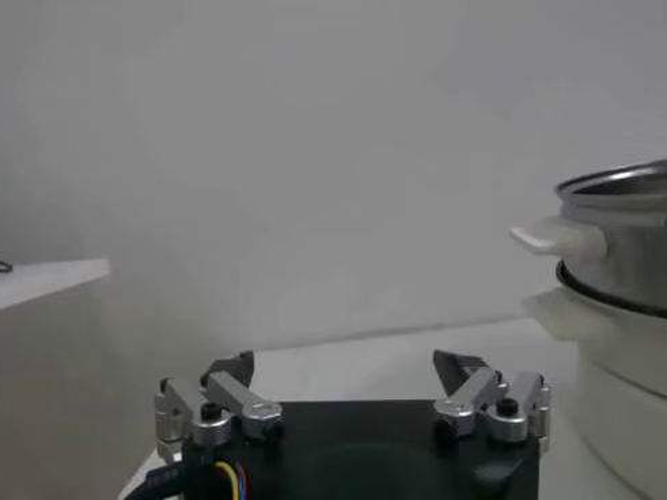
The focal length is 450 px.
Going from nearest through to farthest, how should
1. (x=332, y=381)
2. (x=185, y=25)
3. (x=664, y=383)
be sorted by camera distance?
(x=664, y=383) < (x=332, y=381) < (x=185, y=25)

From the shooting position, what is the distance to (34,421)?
2.615 feet

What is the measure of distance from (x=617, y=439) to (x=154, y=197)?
0.65m

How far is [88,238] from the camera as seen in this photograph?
2.351 ft

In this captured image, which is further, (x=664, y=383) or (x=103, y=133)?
(x=103, y=133)

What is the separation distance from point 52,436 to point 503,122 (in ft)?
3.07

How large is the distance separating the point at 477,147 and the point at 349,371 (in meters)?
0.36

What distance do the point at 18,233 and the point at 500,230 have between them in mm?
772

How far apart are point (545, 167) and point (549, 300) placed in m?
0.36

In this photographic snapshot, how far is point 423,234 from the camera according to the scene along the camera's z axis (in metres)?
0.68

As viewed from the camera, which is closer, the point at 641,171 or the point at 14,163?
the point at 641,171

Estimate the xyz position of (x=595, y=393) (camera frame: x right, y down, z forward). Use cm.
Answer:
(19.5, 10.7, 33.7)

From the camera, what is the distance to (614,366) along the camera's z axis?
306 millimetres

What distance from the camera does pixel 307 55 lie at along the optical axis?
63.6cm

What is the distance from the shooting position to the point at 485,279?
2.235 feet

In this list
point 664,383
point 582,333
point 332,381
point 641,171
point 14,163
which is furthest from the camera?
point 14,163

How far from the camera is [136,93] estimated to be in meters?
0.67

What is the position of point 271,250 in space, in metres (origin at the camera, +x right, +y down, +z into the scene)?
(-0.098, 0.001, 0.699)

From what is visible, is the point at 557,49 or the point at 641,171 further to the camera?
the point at 557,49

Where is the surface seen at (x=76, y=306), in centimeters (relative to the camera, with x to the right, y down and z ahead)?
(-43.8, 9.6, 74.4)

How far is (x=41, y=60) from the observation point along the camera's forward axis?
0.67m

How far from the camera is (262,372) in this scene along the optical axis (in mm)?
638

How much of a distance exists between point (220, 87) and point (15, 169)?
36.7 centimetres
